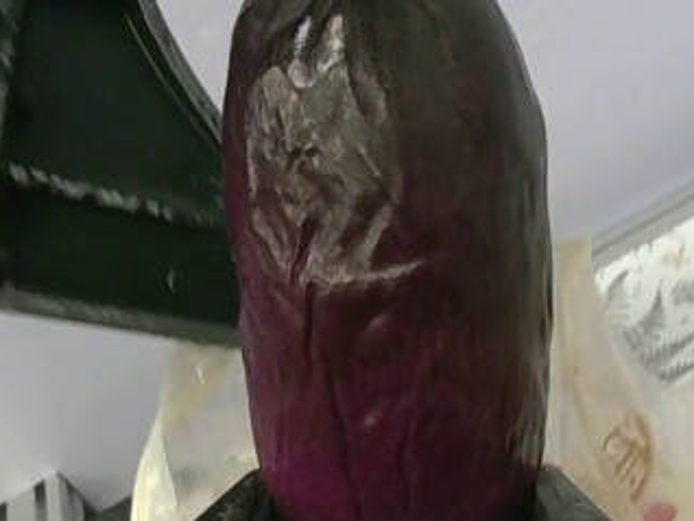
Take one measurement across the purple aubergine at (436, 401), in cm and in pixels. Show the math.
Actual size ~ 4.0 cm
Endpoints: (251, 411), (547, 396)
Size in the image = sqrt((547 - 251)**2 + (411 - 396)**2) = 296 px
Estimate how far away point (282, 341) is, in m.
0.117
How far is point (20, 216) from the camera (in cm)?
17.0
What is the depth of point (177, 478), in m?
0.189
